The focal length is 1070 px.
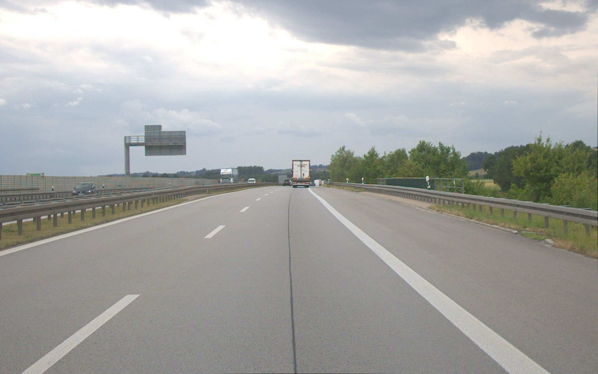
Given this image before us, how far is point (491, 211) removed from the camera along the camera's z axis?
36.1m

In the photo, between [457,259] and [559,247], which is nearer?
[457,259]

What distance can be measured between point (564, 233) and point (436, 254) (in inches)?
288

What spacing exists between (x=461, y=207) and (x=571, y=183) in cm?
545

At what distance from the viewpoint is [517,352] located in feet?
30.0

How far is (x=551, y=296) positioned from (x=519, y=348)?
4.11m

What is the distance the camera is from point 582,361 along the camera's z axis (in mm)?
8733

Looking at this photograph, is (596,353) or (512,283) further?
(512,283)

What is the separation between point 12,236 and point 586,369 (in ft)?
62.7

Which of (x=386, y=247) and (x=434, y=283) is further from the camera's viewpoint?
(x=386, y=247)

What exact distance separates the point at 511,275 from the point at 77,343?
8.30m

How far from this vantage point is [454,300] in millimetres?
12927

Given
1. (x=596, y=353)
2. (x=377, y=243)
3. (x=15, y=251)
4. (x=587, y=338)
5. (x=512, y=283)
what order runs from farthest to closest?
(x=377, y=243), (x=15, y=251), (x=512, y=283), (x=587, y=338), (x=596, y=353)

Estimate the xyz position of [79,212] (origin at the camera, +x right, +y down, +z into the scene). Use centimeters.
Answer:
(-664, 90, 3257)

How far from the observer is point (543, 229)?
88.3 feet

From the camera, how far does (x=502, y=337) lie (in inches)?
393

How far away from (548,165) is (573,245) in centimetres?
2270

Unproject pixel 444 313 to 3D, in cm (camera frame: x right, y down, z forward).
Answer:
(162, 142, 1170)

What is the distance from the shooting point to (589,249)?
67.3 feet

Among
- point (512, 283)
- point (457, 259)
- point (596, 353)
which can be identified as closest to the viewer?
point (596, 353)

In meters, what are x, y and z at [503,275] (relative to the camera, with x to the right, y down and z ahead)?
(3.11, 1.38, 16.10)

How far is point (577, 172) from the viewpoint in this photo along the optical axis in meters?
42.8

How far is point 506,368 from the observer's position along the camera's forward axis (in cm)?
837
